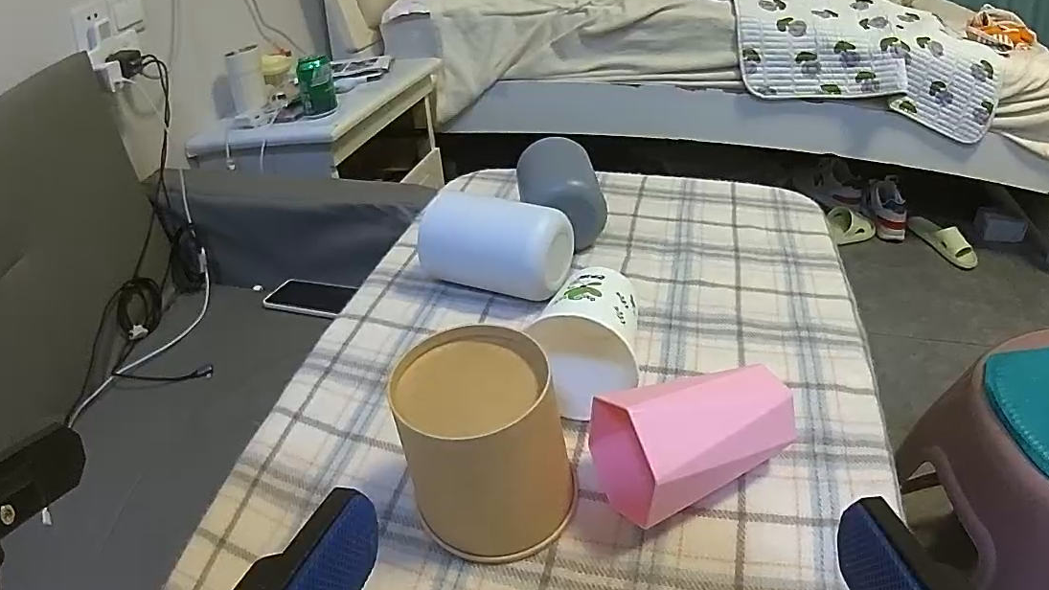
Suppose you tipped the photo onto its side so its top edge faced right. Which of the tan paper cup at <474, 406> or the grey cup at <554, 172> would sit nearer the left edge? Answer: The tan paper cup
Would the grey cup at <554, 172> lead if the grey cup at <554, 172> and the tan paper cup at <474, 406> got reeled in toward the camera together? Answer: No
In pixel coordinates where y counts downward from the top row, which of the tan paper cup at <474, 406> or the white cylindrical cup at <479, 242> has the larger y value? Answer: The tan paper cup
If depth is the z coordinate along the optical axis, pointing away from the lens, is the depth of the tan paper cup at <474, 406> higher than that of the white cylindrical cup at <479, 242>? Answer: No
